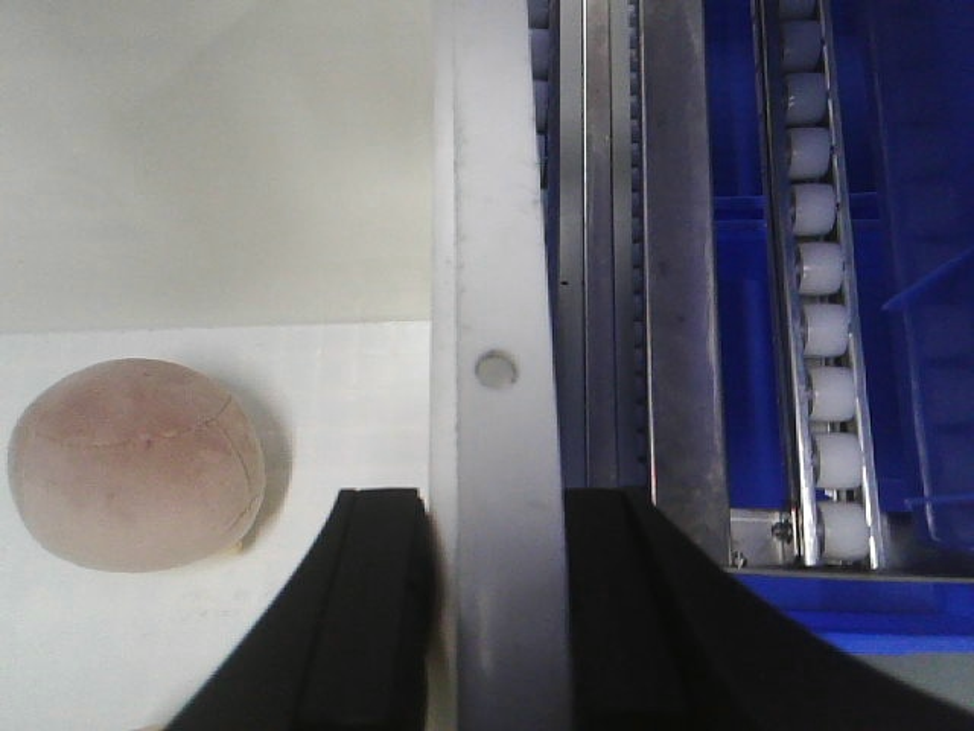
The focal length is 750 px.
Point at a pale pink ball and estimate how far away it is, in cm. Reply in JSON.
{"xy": [137, 457], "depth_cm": 25.9}
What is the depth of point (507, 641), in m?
0.083
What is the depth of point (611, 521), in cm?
10.1
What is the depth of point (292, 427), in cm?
33.8
